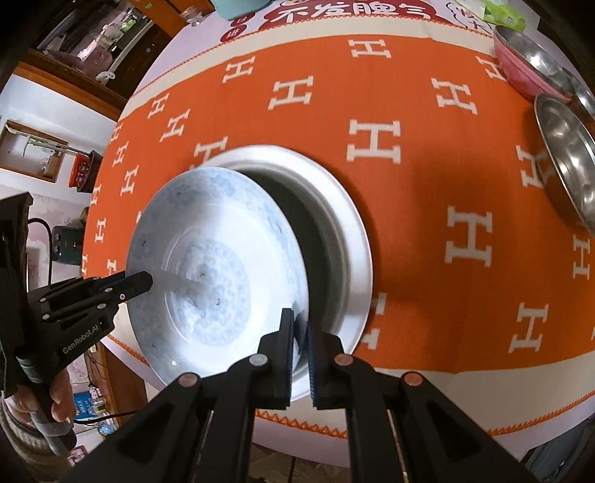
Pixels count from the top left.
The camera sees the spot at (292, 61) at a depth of 0.20 metres.
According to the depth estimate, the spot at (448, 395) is 0.13 metres from the camera.
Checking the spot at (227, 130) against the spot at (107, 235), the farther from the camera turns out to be the spot at (107, 235).
